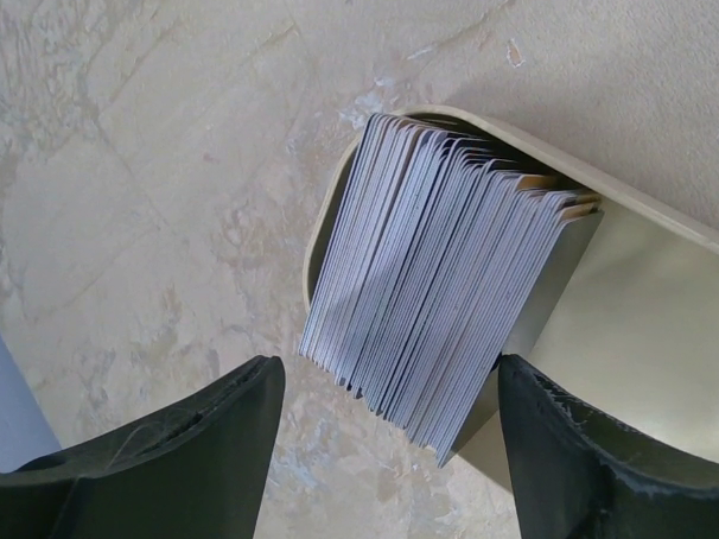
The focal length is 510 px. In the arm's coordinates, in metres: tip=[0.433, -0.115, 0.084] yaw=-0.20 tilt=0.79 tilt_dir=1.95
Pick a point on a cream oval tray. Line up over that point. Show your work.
Cream oval tray: at (695, 338)
Spot straight below the gripper: (400, 360)
Error right in the image ≈ 0.078 m
Error up in the image ≈ 0.002 m
Image right, in the arm's axes = (cos(yaw), sin(yaw)) = (cos(-0.20), sin(-0.20)) = (0.980, -0.199)
Image up, in the arm's axes = (-sin(yaw), cos(yaw)) = (0.199, 0.980)
Move = error right × image right + error up × image up = 0.078 × (0.980, -0.199) + 0.002 × (0.199, 0.980) = (0.077, -0.014) m
New position = tip + move = (0.433, -0.115) + (0.077, -0.014) = (0.510, -0.129) m
Length of the move = √(0.077² + (-0.014)²) = 0.078 m
Lined up to begin with (within 0.02 m)? 0.078 ≥ 0.02, so no
